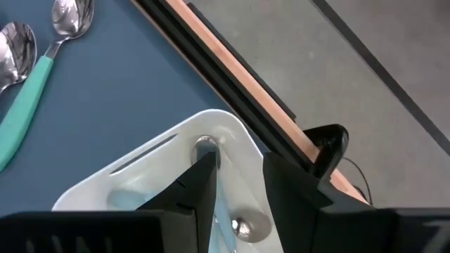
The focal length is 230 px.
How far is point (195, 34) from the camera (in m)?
0.25
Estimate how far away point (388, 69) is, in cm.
130.4
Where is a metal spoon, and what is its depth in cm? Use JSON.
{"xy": [17, 39], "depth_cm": 20.9}
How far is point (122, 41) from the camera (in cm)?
24.5
